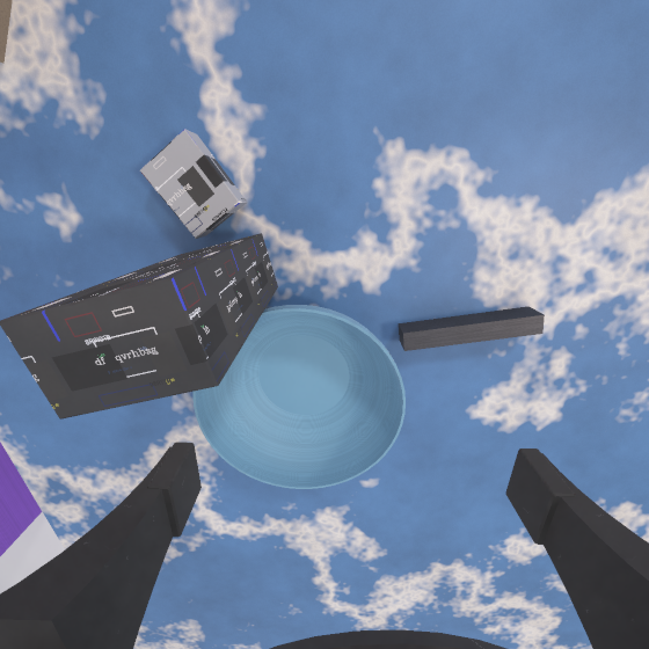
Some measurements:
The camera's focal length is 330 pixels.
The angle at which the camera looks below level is 69 deg.
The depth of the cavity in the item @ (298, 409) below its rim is 4.9 cm.
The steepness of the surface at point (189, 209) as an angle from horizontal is 0 deg.
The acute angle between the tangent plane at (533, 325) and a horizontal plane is 0 deg.
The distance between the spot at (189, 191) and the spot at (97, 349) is 14.4 cm.
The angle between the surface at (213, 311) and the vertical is 0 deg.
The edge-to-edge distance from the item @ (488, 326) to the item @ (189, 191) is 15.5 cm.
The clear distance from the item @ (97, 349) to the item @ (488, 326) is 10.6 cm.
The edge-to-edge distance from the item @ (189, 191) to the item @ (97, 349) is 0.8 cm.
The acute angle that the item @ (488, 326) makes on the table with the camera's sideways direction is 9 deg.
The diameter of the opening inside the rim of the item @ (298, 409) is 16.0 cm.
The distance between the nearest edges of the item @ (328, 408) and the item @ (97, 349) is 0.4 cm.
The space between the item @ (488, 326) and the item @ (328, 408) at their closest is 1.7 cm.
